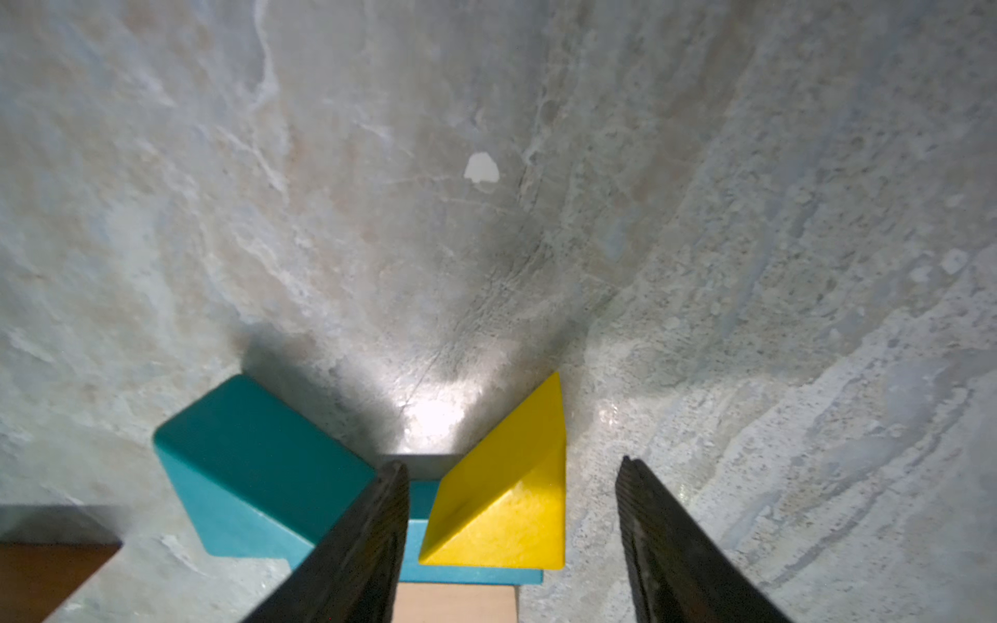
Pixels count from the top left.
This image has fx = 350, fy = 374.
Q: On which side of the teal wedge at pixel (253, 463) do the gripper's jaws appear in the photo, left or right?
1: right
2: left
A: 1: right
Q: Relative position in the image: is the teal wedge at pixel (253, 463) right or left of the yellow wedge at pixel (501, 496)?
1: left
2: right
A: 1: left
